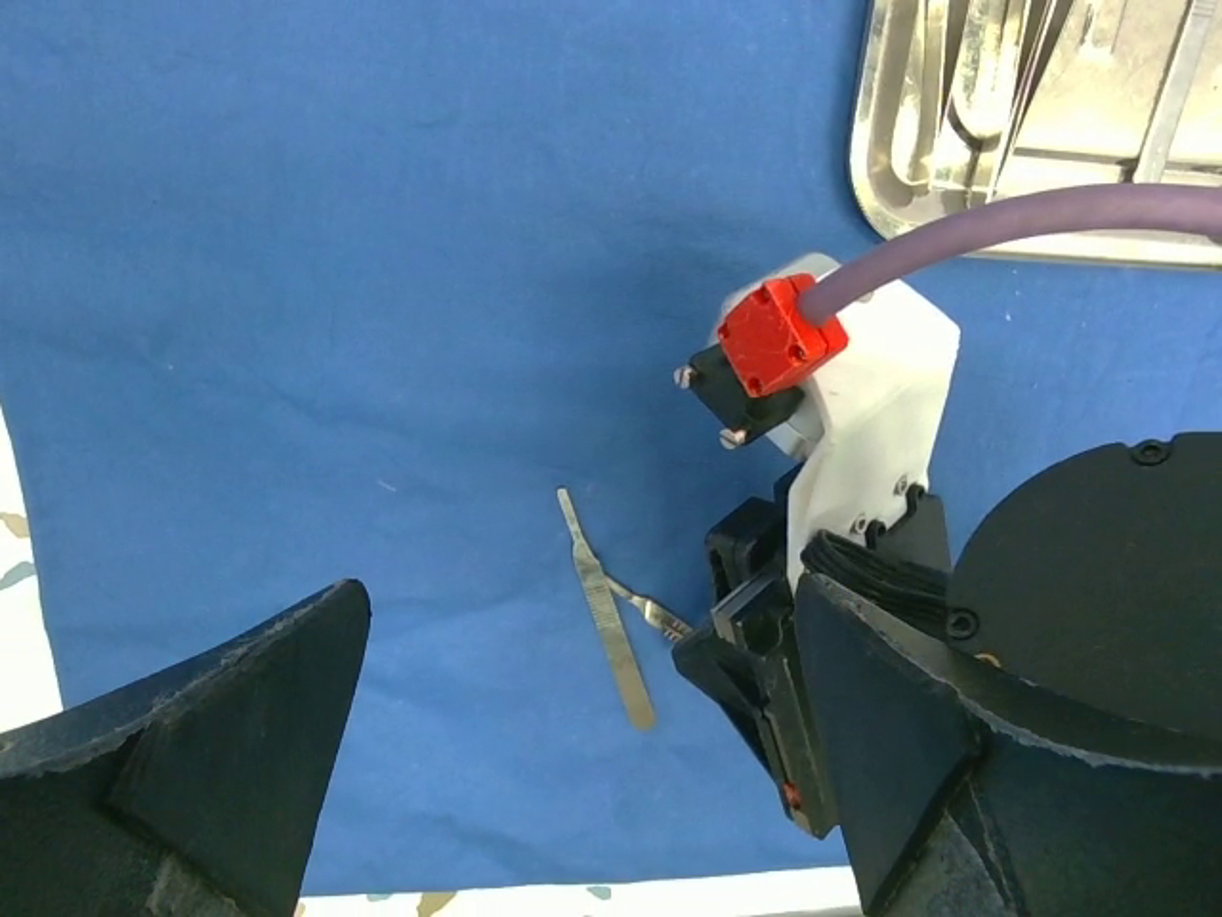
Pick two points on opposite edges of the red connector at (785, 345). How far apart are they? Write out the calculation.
Actual size: about 2.1 cm
Opposite edges: (754, 292), (805, 377)
Size in pixels = sqrt((805 - 754)^2 + (377 - 292)^2) = 99 px
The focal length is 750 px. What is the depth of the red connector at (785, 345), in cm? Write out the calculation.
Distance = focal length * actual size / size in pixels = 750 * 2.1 / 99 = 15.9 cm
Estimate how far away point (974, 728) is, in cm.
7.6
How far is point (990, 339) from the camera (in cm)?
28.9
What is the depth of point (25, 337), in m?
0.227
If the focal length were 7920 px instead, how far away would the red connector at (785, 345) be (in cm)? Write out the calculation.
Distance = focal length * actual size / size in pixels = 7920 * 2.1 / 99 = 168.0 cm
